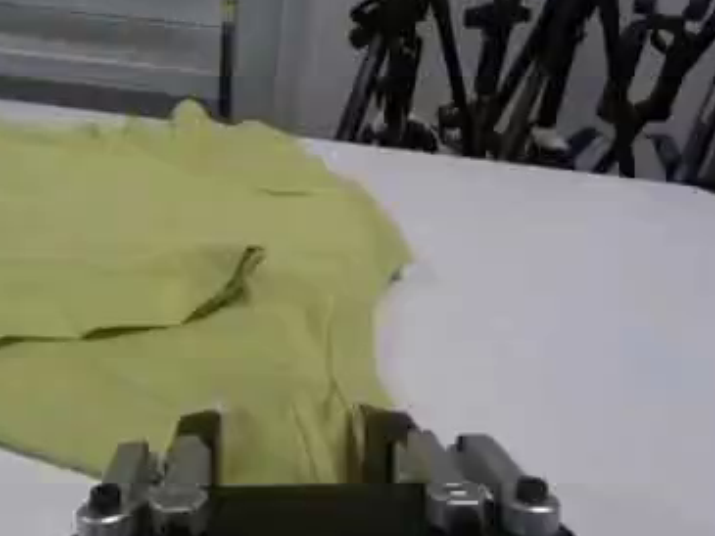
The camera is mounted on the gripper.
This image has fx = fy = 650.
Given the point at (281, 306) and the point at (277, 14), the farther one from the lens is the point at (277, 14).
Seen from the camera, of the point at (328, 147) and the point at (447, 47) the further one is the point at (447, 47).
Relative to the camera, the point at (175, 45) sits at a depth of 113.2cm.
